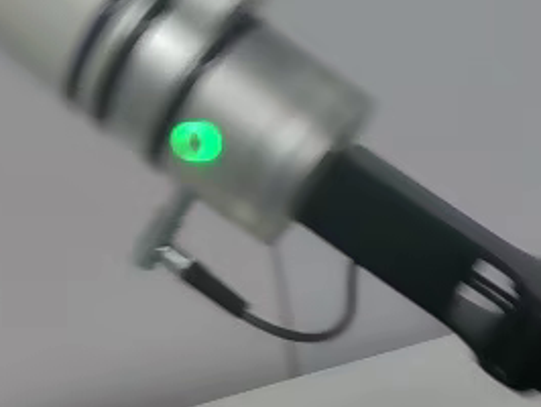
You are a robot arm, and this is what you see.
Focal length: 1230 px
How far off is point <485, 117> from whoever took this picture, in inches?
About 36.1 inches from the camera.

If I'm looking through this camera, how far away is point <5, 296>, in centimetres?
About 82.2 centimetres.

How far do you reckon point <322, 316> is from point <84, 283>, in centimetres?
About 18.1 centimetres, straight-line.

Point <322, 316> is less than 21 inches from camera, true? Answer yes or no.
no

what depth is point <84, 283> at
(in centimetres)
The depth is 84.0 centimetres.

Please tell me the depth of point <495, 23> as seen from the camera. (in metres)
I'd estimate 0.904 metres.

